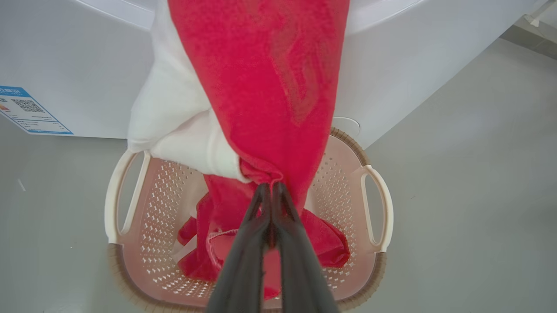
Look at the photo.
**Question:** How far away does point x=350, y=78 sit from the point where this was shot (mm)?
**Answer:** 273 mm

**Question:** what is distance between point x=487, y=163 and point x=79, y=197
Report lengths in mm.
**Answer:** 1005 mm

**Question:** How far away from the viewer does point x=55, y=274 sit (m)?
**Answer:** 0.294 m

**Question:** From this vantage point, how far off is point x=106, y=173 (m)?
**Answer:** 0.367 m

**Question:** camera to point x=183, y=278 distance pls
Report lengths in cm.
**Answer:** 27.0 cm

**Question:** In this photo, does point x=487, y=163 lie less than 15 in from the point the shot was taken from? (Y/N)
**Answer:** N

